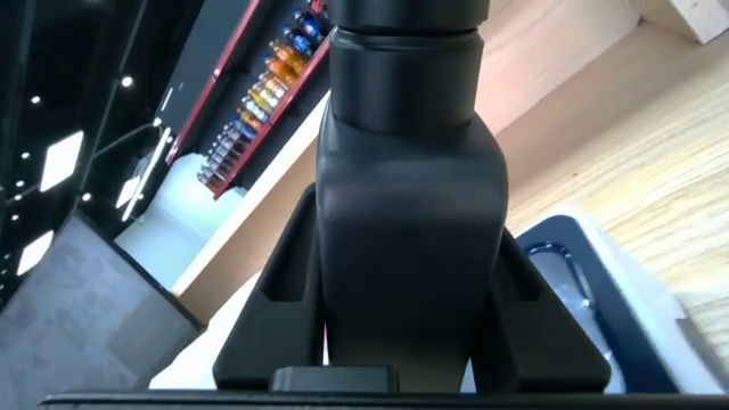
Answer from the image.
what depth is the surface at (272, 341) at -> roughly 2.8 in
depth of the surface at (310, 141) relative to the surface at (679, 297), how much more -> roughly 8.7 in
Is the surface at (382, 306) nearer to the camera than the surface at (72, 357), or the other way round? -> the surface at (382, 306)
